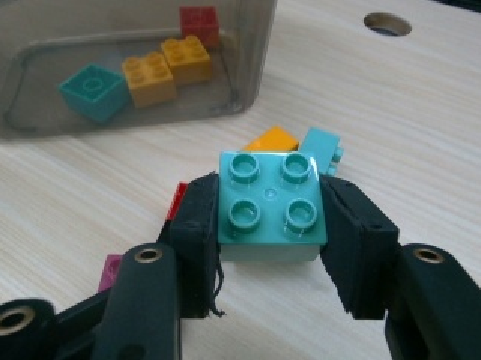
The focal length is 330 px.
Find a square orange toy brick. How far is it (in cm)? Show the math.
Location: (145, 71)
Endpoints: (127, 85), (170, 71)
Apparent size = √((170 − 127)² + (85 − 71)²) = 45 px
Physical size ≈ 2.8 cm
Distance from the camera = focal length × physical size ÷ apparent size = 330 × 2.8 ÷ 45 = 20.5 cm
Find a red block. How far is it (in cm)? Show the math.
Location: (199, 17)
Endpoints: (181, 27), (218, 27)
Apparent size = 218 − 181 = 37 px
Physical size ≈ 2.0 cm
Distance from the camera = focal length × physical size ÷ apparent size = 330 × 2.0 ÷ 37 = 17.8 cm
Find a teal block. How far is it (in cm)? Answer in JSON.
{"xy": [271, 225], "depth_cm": 9.5}
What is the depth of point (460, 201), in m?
0.208
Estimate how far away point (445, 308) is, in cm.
5.4
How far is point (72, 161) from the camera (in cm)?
21.7
